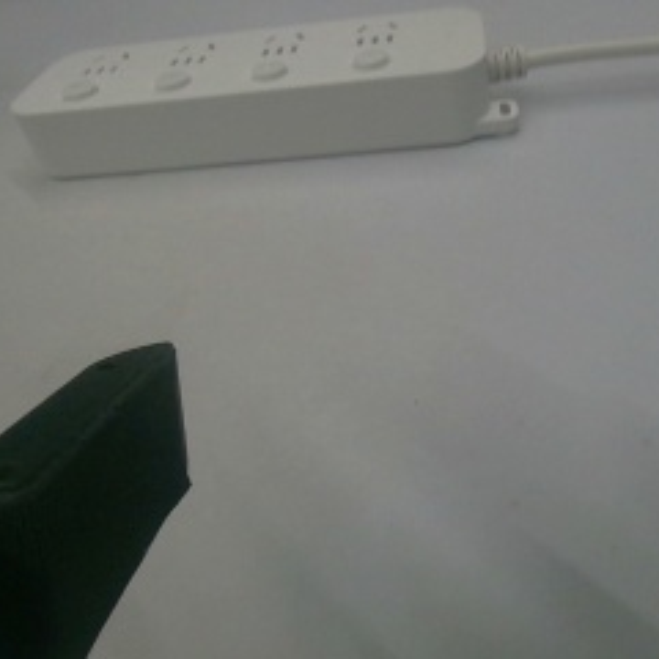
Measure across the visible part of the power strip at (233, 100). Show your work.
True span ≈ 19.3 cm
Endpoints: (19, 125), (486, 71)
Span in pixels = √((486 - 19)² + (125 - 71)²) = 470 px
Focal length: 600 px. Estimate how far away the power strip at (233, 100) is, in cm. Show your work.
Depth = focal length × true span / span in pixels = 600 × 19.3 / 470 = 24.6 cm
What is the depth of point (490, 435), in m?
0.15
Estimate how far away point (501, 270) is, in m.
0.19
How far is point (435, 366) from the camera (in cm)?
16.6
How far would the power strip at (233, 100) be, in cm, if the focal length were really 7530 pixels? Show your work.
Depth = focal length × true span / span in pixels = 7530 × 19.3 / 470 = 309.2 cm
